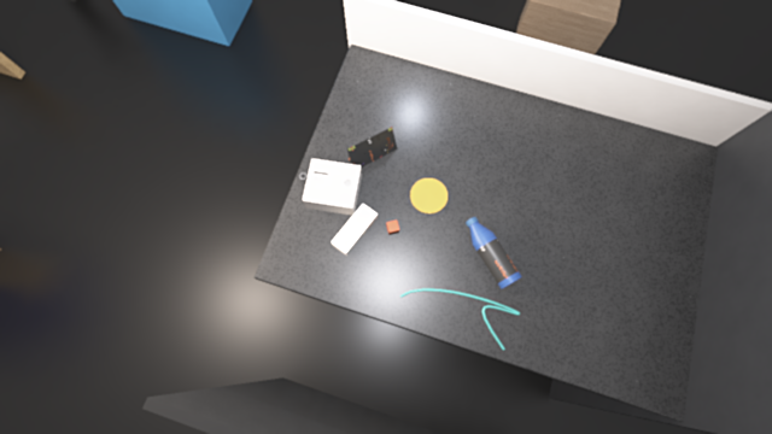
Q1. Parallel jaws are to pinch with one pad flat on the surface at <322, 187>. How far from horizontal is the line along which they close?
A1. about 89°

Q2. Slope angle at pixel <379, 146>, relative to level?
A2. about 67°

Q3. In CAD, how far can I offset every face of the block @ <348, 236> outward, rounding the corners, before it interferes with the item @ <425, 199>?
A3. about 3.9 inches

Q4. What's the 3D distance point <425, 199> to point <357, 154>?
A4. about 8.4 inches

